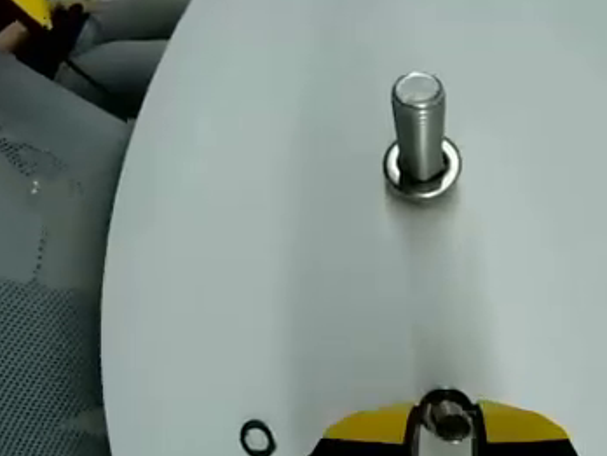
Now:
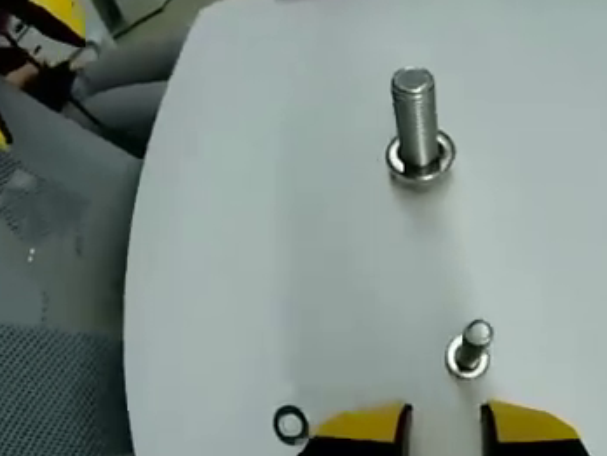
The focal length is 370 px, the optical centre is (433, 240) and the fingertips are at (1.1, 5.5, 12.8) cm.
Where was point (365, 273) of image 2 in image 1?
[349, 294]
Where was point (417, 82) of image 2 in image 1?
[424, 94]
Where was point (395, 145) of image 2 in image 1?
[394, 152]
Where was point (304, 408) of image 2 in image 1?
[271, 425]
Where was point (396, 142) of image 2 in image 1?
[396, 148]
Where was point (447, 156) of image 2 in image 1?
[451, 170]
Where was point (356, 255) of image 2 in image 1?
[342, 273]
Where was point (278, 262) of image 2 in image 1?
[258, 269]
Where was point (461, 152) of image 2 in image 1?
[466, 164]
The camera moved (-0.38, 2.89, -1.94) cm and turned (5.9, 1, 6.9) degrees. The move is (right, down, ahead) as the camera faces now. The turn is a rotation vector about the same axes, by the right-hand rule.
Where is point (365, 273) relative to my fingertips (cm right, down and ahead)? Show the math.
Match in image 1: (349, 294)
Lens distortion: small
Corrected for the turn = (349, 294) rotated by (-5.9, -1, -6.9) degrees = (350, 344)
Disparity in y = 344 - 273 = 71 px
Pixels from centre = 344 - 240 = 104 px
Depth = (focal length × move down - pixels from centre × move ahead) / disparity = (370 × 2.89 - 104 × (-1.94)) / 71 = (1069.3 - (-201.76)) / 71 = 1271.06 / 71 = 17.9 cm
Right of the camera = (x - centre x) × depth / focal length = (365 - 433) × 17.9 / 370 = -3.3 cm
Down from the camera = (y - centre y) × depth / focal length = (273 - 240) × 17.9 / 370 = 1.6 cm
From the fingertips = (right, down, depth) - fingertips = (-3.3, 1.6, 17.9) - (1.1, 5.5, 12.8) = (-4.4, -3.9, 5.1) cm
Would closing now pinch that exact spot? no
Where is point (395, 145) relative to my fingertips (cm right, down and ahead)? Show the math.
Match in image 1: (394, 152)
Lens distortion: small
Corrected for the turn = (394, 152) rotated by (-5.9, -1, -6.9) degrees = (380, 197)
Disparity in y = 197 - 145 = 52 px
Pixels from centre = 197 - 240 = -43 px
Depth = (focal length × move down - pixels from centre × move ahead) / disparity = (370 × 2.89 - (-43) × (-1.94)) / 52 = (1069.3 - 83.42) / 52 = 985.88 / 52 = 19.0 cm
Right of the camera = (x - centre x) × depth / focal length = (395 - 433) × 19.0 / 370 = -2.0 cm
Down from the camera = (y - centre y) × depth / focal length = (145 - 240) × 19.0 / 370 = -4.9 cm
From the fingertips = (right, down, depth) - fingertips = (-2.0, -4.9, 19.0) - (1.1, 5.5, 12.8) = (-3.1, -10.4, 6.2) cm
Would closing now pinch that exact spot? no
